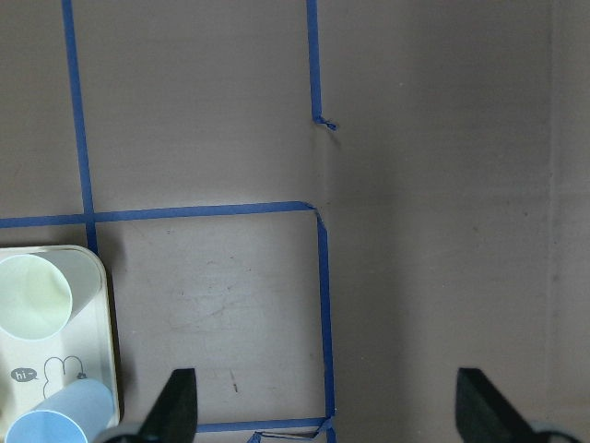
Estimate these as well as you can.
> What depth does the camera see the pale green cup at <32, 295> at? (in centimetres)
43.4 centimetres
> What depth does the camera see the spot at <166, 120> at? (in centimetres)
43.4 centimetres
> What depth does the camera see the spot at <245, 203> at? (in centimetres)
44.4 centimetres
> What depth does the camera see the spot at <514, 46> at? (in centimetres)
42.7 centimetres
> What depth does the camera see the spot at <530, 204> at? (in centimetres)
44.5 centimetres
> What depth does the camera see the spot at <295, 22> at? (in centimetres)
42.4 centimetres
